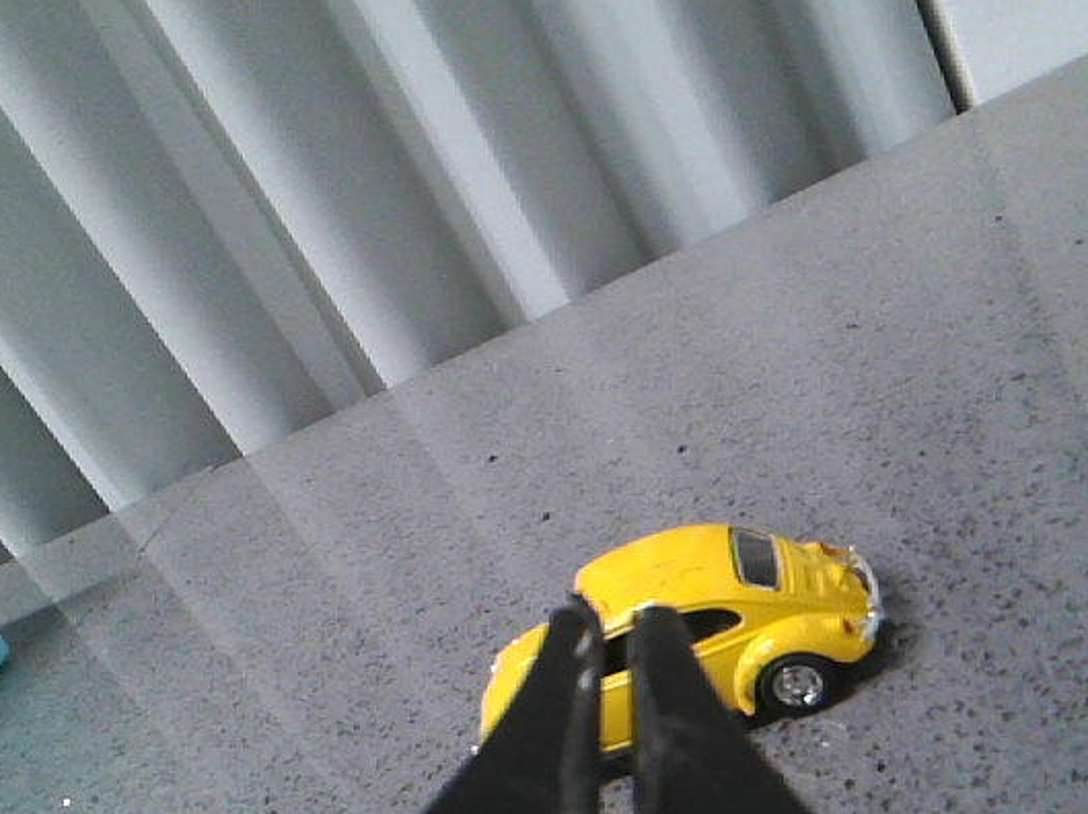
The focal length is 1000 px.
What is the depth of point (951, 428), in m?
0.315
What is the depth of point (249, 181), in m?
0.662
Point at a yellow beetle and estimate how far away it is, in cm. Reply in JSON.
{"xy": [780, 611], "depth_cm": 23.2}
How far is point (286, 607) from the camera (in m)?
0.442
